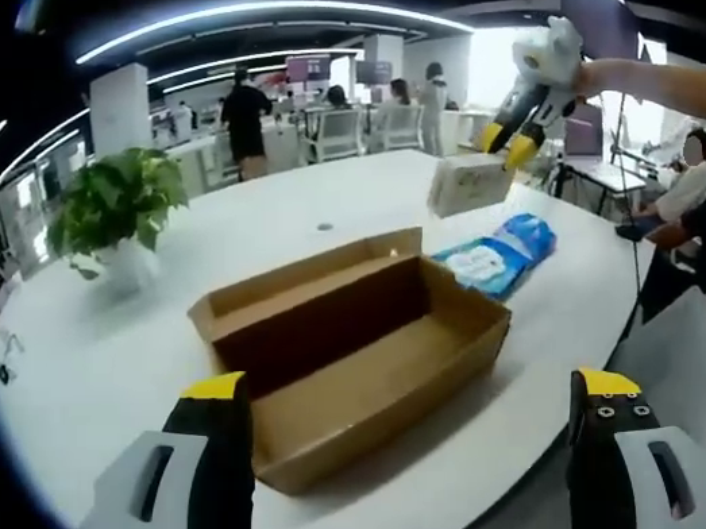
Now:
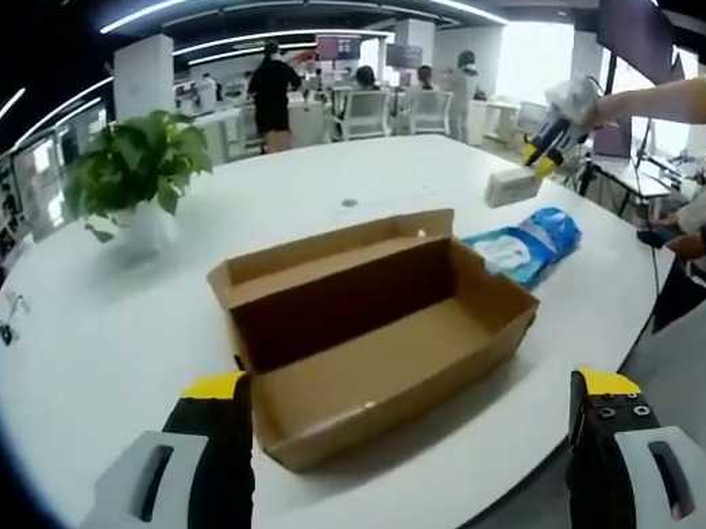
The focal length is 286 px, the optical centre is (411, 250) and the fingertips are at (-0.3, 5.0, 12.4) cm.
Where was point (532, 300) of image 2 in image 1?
[504, 311]
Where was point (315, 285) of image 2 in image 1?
[293, 312]
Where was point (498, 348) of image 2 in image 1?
[472, 363]
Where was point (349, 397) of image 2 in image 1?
[334, 418]
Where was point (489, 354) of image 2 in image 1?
[463, 369]
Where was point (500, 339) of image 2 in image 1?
[472, 353]
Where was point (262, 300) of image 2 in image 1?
[243, 330]
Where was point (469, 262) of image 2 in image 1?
[440, 278]
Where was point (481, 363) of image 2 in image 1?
[455, 379]
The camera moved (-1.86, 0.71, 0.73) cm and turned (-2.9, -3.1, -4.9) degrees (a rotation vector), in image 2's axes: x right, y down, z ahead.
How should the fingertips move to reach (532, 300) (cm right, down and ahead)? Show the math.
Match in image 1: (504, 311)
Lens distortion: too large to triangulate
Depth ≈ 28.4 cm
Right of the camera ≈ 13.0 cm
Down from the camera ≈ 5.4 cm
From the fingertips = (right, down, depth) - fingertips = (13.0, 5.4, 28.4) - (-0.3, 5.0, 12.4) = (13.3, 0.4, 16.0) cm
Would the fingertips close on that exact spot? no
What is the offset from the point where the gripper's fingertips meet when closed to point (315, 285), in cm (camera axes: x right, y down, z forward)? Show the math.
Match in image 1: (293, 312)
Lens distortion: too large to triangulate
Depth ≈ 29.2 cm
Right of the camera ≈ -10.3 cm
Down from the camera ≈ 3.8 cm
From the fingertips = (right, down, depth) - fingertips = (-10.3, 3.8, 29.2) - (-0.3, 5.0, 12.4) = (-10.0, -1.2, 16.8) cm
Would the fingertips close on that exact spot? no
